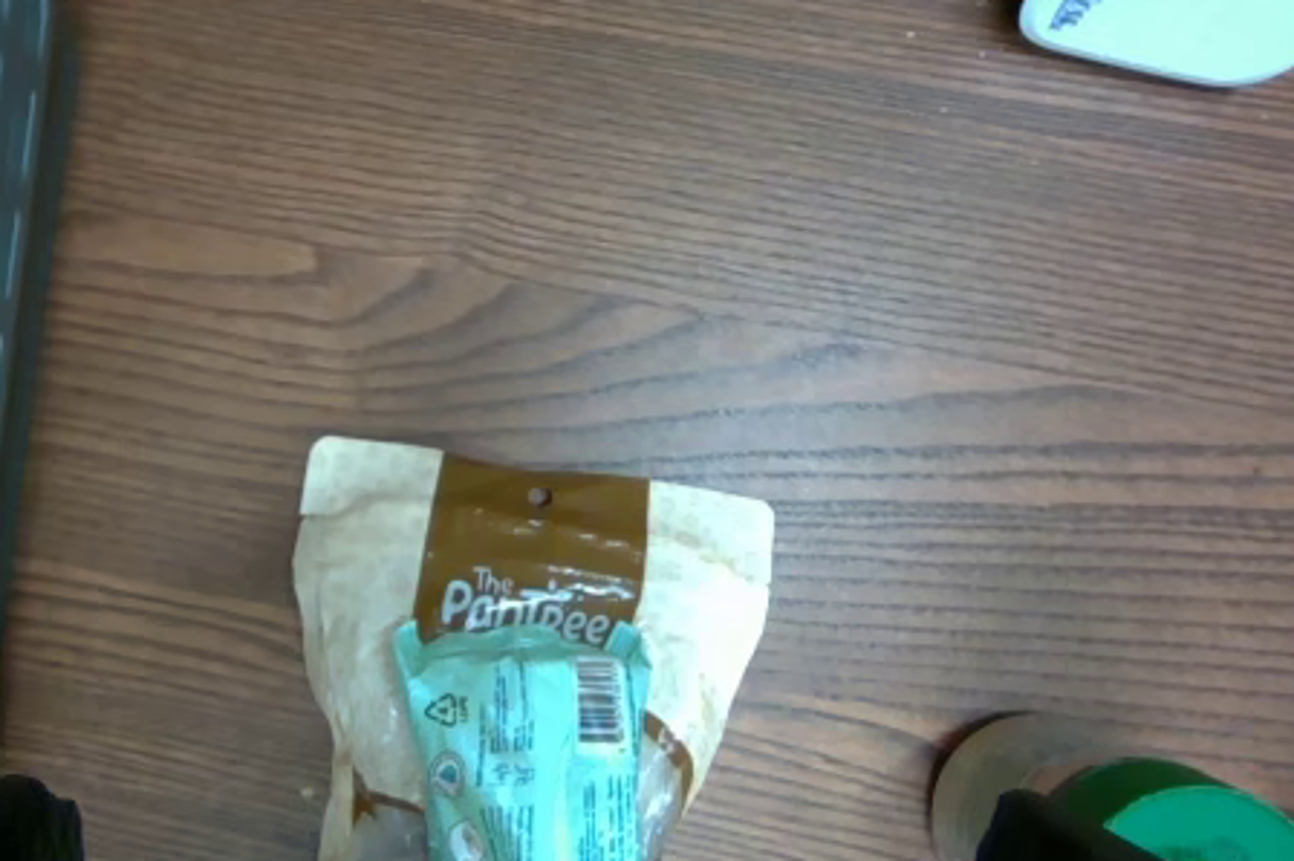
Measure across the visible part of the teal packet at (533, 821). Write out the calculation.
Actual span ≈ 6.0 cm
Edges: (426, 825), (637, 818)
Apparent span = √((637 - 426)² + (825 - 818)²) = 211 px
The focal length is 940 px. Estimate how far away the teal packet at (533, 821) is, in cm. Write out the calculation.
Depth = focal length × actual span / apparent span = 940 × 6.0 / 211 = 26.7 cm
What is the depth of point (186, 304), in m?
0.318
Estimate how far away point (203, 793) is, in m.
0.316
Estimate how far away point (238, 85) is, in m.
0.320
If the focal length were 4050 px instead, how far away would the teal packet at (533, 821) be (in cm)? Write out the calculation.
Depth = focal length × actual span / apparent span = 4050 × 6.0 / 211 = 115.2 cm
